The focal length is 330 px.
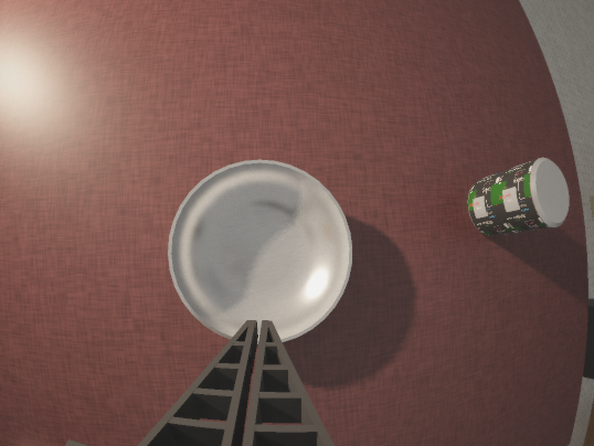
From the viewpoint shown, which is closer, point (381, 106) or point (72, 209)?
point (72, 209)

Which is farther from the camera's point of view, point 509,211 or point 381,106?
point 381,106

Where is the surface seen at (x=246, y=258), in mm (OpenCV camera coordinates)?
(-47, 34, 302)

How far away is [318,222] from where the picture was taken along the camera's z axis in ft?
1.006

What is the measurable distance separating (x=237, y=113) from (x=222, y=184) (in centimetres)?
8.7

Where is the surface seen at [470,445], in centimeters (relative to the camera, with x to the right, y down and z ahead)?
(23.7, 30.4, 32.8)

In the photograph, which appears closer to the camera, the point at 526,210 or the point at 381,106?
the point at 526,210

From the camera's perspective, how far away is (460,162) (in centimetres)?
36.8

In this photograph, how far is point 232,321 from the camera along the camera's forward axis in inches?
10.82

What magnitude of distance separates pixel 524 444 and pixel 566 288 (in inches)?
10.36

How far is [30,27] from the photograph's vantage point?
0.921 ft

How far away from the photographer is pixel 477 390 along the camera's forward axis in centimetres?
33.8

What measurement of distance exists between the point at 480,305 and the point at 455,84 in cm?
29.5

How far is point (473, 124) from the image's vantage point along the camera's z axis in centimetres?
38.2

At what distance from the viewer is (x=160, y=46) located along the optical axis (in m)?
0.313

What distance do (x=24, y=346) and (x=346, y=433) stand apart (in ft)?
1.190

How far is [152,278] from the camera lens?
0.286 meters
